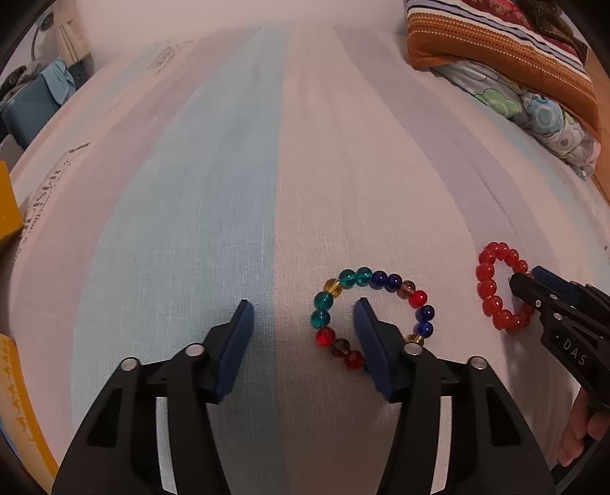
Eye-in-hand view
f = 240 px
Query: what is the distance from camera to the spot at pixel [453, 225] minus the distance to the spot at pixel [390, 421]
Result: 2.6 inches
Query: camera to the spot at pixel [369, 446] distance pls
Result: 3.2 inches
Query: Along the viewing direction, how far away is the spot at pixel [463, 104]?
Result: 13.4 inches
